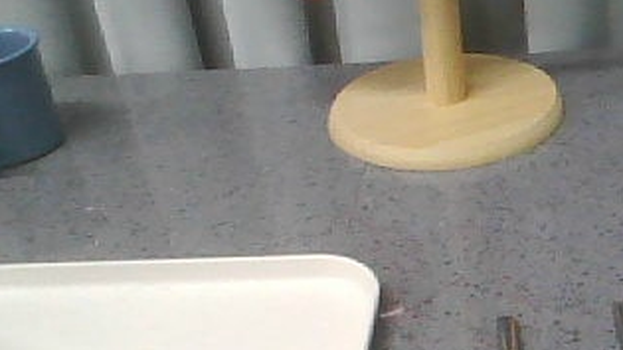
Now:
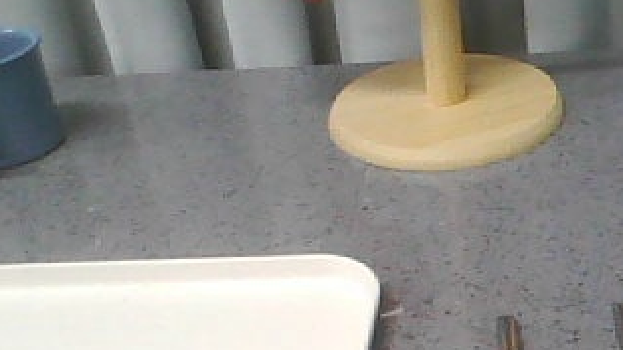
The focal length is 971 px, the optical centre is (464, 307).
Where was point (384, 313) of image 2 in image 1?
[384, 313]
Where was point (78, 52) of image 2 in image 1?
[77, 51]
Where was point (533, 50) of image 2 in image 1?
[533, 49]
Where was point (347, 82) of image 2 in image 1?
[346, 81]
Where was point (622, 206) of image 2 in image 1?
[622, 206]
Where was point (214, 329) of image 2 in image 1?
[213, 329]
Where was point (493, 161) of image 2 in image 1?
[493, 161]
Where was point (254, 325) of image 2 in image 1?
[253, 325]
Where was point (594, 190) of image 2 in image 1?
[594, 190]
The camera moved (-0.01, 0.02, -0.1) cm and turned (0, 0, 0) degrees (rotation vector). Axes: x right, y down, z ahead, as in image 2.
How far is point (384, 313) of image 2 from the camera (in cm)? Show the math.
In image 1: (384, 313)
Lens distortion: small
Corrected for the turn = (384, 313) rotated by (0, 0, 0) degrees = (384, 313)
Parallax in x = 384 − 384 = 0 px, too small to triangulate
Depth by eye ≈ 45.8 cm
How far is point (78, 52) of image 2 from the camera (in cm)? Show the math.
In image 1: (77, 51)
Lens distortion: small
Corrected for the turn = (77, 51) rotated by (0, 0, 0) degrees = (77, 51)
Parallax in x = 77 − 78 = -1 px, too small to triangulate
Depth by eye ≈ 73.4 cm
